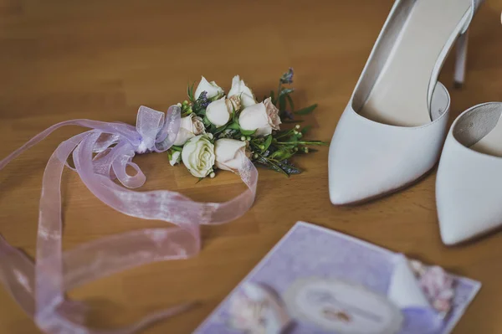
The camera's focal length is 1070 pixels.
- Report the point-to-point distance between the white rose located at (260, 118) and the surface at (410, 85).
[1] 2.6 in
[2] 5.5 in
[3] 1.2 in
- [2] 5.5 in
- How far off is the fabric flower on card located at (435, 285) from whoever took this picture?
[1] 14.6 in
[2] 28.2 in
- [2] 28.2 in
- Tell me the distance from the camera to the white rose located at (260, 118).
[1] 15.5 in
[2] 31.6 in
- [2] 31.6 in
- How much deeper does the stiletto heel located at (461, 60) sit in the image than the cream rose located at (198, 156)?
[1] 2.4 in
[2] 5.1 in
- [2] 5.1 in
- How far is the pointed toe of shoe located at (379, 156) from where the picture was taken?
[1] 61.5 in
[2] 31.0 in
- [2] 31.0 in
